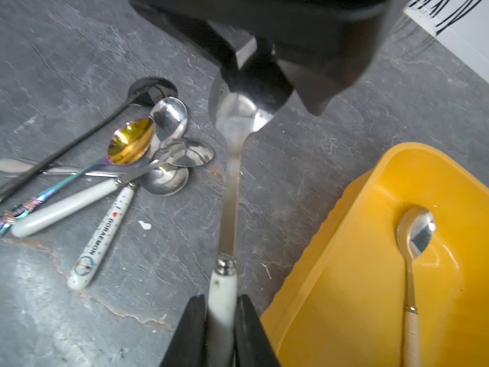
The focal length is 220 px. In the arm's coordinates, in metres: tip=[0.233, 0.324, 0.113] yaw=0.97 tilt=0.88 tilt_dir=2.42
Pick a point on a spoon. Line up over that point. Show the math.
Spoon: pixel (416, 226)
Going straight down, the gripper lands at: (220, 306)
Error right in the image ≈ 0.205 m
Error up in the image ≈ 0.056 m
Image right, in the arm's axes = (cos(yaw), sin(yaw)) = (cos(0.97), sin(0.97)) = (0.565, 0.825)
Image up, in the arm's axes = (-sin(yaw), cos(yaw)) = (-0.825, 0.565)
Move = error right × image right + error up × image up = 0.205 × (0.565, 0.825) + 0.056 × (-0.825, 0.565) = (0.070, 0.201) m
New position = tip + move = (0.233, 0.324) + (0.070, 0.201) = (0.303, 0.525) m
Length of the move = √(0.070² + 0.201²) = 0.213 m
Already lined up (within 0.02 m)? 0.213 ≥ 0.02, so no
